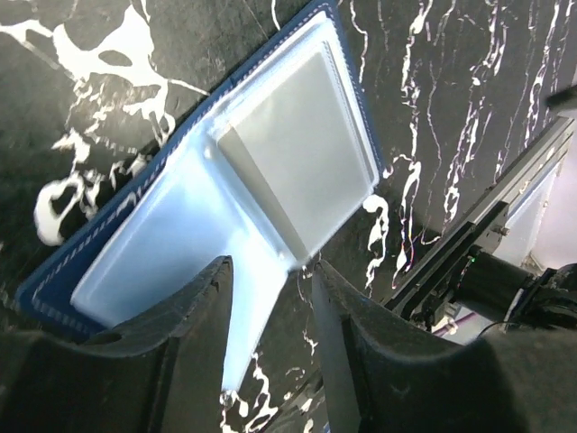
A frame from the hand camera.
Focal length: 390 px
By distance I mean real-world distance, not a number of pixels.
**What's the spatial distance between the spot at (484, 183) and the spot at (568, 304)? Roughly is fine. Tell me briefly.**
About 128 millimeters, straight-line.

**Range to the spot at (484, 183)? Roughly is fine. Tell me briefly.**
387 millimeters.

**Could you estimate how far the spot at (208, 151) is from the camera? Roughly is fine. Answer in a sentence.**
It's 138 millimeters away.

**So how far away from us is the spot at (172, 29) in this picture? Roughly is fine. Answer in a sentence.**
Its depth is about 122 millimeters.

